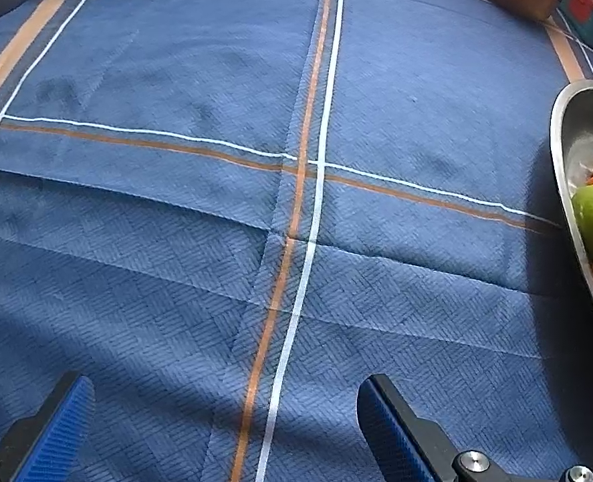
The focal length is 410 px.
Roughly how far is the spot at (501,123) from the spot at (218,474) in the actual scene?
approx. 24.4 cm

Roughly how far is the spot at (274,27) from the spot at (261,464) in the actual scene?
approx. 24.8 cm

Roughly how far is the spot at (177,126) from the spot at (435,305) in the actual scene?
approx. 15.6 cm

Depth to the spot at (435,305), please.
approx. 17.8 cm

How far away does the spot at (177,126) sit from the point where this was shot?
approx. 20.4 cm

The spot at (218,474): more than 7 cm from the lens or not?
yes

